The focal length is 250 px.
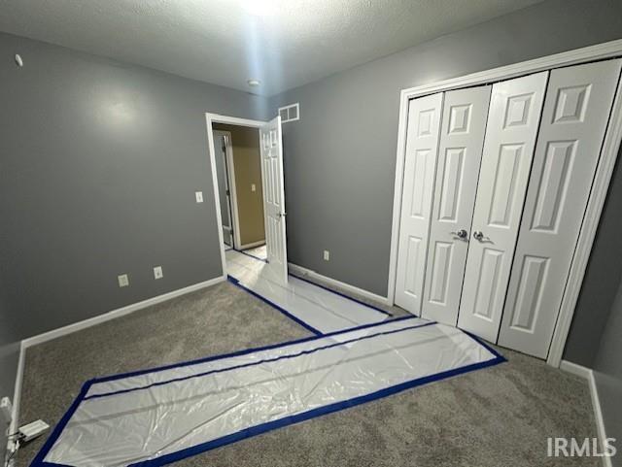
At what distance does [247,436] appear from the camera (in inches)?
52.8

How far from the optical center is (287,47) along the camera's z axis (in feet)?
6.70

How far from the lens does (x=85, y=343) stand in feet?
6.96

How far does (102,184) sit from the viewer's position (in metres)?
2.31

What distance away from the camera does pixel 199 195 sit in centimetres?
295

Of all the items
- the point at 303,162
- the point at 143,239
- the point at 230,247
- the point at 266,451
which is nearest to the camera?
the point at 266,451

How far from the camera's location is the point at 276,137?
2.90 m

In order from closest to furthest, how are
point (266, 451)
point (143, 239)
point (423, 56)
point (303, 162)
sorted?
point (266, 451), point (423, 56), point (143, 239), point (303, 162)

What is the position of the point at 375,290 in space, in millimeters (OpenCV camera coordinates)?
(722, 641, 2744)

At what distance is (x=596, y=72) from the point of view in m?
1.43

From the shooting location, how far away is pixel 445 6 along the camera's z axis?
1564mm

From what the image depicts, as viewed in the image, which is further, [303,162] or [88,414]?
[303,162]

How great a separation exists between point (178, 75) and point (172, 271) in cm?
215

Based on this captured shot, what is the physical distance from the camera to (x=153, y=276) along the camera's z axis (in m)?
2.72

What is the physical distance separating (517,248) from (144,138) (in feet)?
11.3

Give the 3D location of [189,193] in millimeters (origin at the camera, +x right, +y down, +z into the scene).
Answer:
(-1425, -465, 2869)

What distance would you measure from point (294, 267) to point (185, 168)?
193 cm

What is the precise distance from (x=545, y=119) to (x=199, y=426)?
285 centimetres

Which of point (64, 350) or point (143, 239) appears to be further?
point (143, 239)

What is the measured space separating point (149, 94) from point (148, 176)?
807mm

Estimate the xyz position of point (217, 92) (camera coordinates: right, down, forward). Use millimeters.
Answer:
(-1107, -1663, 2898)

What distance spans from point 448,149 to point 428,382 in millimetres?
1763

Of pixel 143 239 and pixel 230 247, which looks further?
pixel 230 247
